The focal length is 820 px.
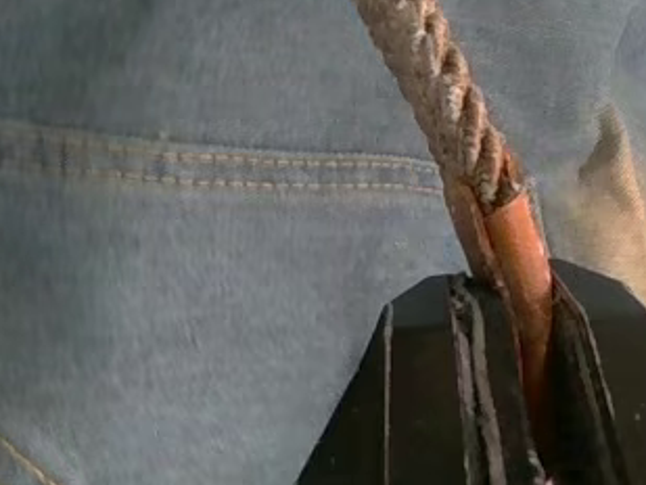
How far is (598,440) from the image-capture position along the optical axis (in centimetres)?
6.4

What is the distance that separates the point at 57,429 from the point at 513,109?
0.168 m

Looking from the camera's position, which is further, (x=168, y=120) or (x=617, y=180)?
(x=617, y=180)

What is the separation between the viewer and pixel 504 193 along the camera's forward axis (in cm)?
8.0

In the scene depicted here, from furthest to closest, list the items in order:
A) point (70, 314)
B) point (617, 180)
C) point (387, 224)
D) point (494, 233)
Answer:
point (617, 180) > point (387, 224) > point (70, 314) > point (494, 233)

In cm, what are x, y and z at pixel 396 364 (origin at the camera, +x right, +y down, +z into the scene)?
(0.6, 1.1, 7.1)

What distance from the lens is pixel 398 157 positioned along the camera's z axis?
0.797 ft

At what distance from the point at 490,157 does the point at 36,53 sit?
13.8 centimetres

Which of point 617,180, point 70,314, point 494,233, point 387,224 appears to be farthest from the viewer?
point 617,180

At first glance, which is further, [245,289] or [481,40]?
[481,40]

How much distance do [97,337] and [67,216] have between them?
0.090ft

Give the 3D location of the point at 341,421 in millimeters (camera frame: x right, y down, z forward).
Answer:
(2, 15, 68)

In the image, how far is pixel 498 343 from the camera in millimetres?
75

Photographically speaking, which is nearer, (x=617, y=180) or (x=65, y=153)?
(x=65, y=153)

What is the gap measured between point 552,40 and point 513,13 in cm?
1.9

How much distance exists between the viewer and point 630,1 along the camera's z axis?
12.51 inches

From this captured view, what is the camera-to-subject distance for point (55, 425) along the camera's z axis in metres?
0.181

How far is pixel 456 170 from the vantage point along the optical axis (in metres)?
0.083

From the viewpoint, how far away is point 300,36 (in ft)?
0.748

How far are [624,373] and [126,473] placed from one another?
0.479 feet

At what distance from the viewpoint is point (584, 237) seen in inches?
11.43

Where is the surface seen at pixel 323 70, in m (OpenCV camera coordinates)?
(0.000, -0.048, 0.231)

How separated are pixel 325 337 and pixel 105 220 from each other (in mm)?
65
